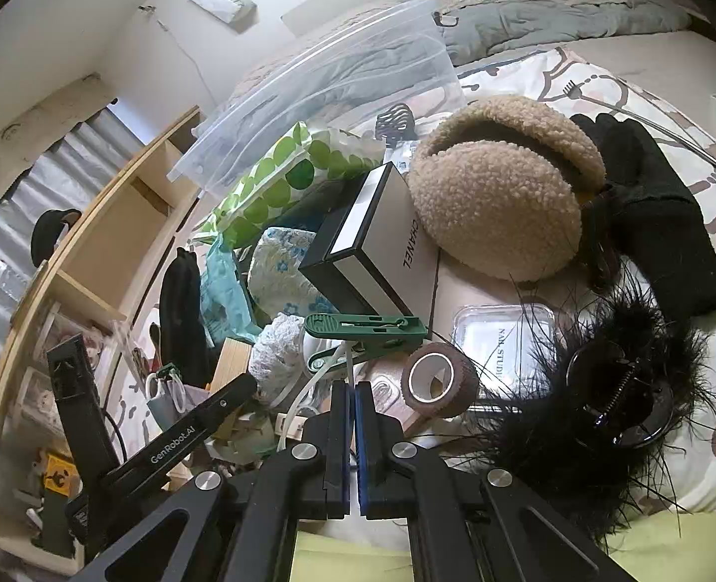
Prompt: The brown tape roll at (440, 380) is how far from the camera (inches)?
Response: Looks like 6.4 in.

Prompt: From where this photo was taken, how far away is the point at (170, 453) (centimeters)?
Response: Maybe 12.6 cm.

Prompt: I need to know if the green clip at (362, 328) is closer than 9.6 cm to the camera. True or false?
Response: false

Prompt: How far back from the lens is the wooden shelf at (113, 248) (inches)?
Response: Approximately 33.6 in.

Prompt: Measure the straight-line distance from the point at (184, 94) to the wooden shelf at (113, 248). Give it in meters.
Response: About 0.790 m.

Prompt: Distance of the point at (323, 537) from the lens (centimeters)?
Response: That's 16.5 cm.

